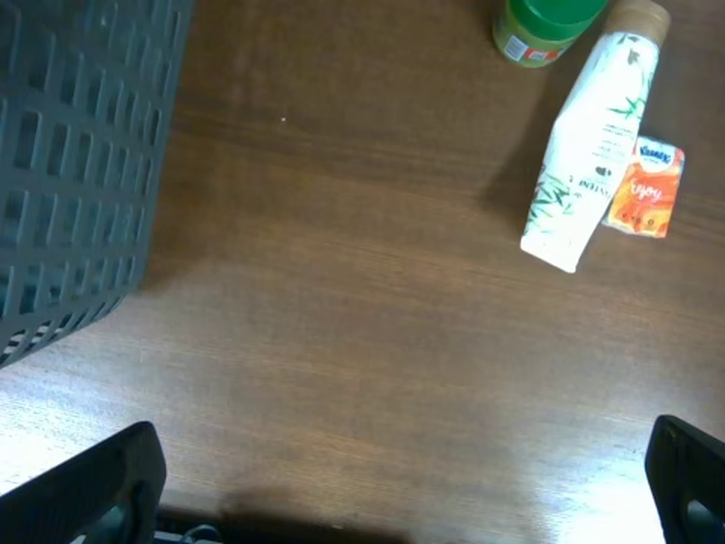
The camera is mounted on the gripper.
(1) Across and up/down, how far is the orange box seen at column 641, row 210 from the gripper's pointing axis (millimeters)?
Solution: Aligning the claw with the orange box seen at column 641, row 210 in the tool frame takes 189 mm right and 58 mm down.
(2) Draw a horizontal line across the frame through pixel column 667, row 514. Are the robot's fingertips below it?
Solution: No.
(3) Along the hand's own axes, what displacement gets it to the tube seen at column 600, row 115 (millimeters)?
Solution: Estimate: 150 mm right, 14 mm up and 330 mm forward.
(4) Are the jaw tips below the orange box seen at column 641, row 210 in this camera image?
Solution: Yes.
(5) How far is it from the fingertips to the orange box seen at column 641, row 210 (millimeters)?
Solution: The orange box seen at column 641, row 210 is 369 mm away.
